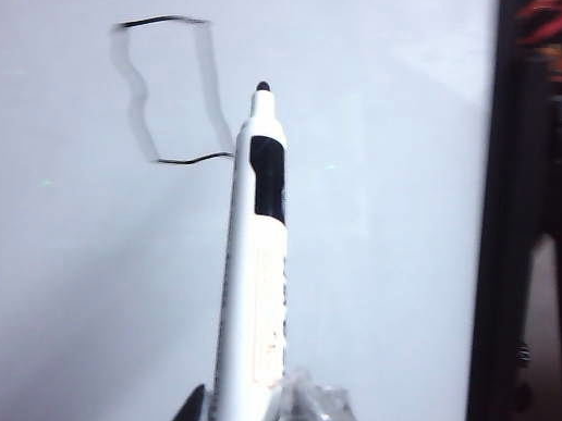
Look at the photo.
lens-to-spot at pixel (150, 261) distance	424 millimeters
depth of the spot at pixel (214, 400)	89 millimeters
3D distance between the spot at pixel (214, 400) and the spot at pixel (419, 126)	298 millimeters
distance camera to the spot at pixel (402, 126)	351 millimeters
